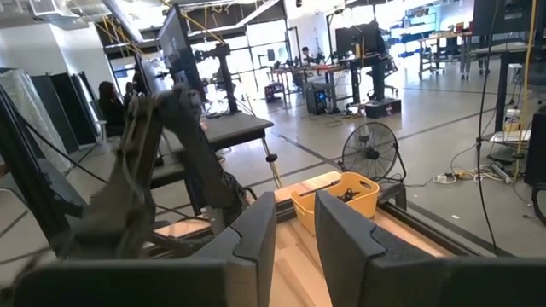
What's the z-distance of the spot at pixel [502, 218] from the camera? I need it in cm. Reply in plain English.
The camera is separated from the spot at pixel [502, 218] by 181.6 cm.

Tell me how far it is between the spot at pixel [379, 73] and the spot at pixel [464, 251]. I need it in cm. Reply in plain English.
The distance of the spot at pixel [379, 73] from the spot at pixel [464, 251] is about 456.3 cm.

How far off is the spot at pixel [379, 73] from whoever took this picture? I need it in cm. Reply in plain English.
The depth of the spot at pixel [379, 73] is 457.1 cm.

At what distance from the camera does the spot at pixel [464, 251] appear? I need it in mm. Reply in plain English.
The depth of the spot at pixel [464, 251] is 527 mm.

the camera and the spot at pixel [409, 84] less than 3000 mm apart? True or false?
False

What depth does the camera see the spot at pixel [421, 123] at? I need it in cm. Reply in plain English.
The z-distance from the camera to the spot at pixel [421, 123] is 380.8 cm.

